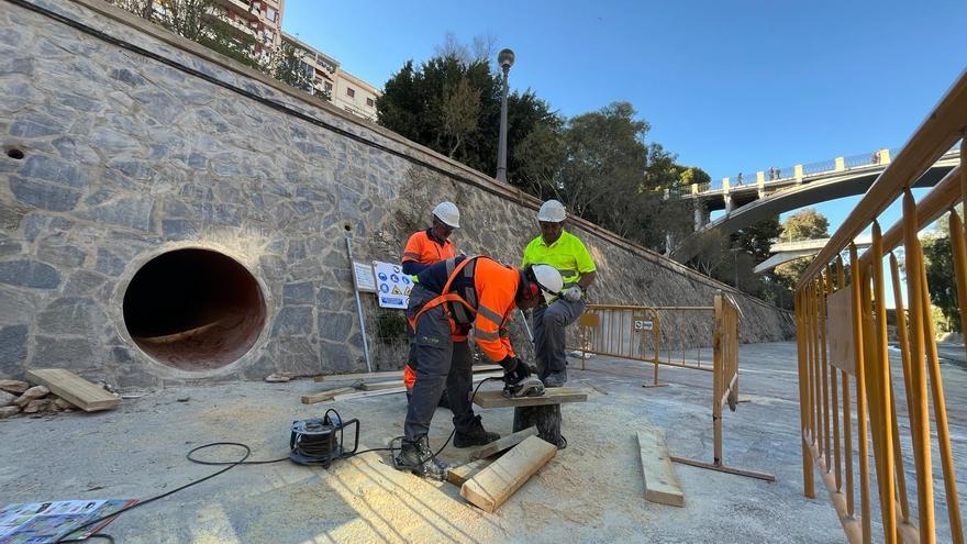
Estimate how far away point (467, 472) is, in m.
2.709
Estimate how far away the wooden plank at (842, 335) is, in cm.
173.0
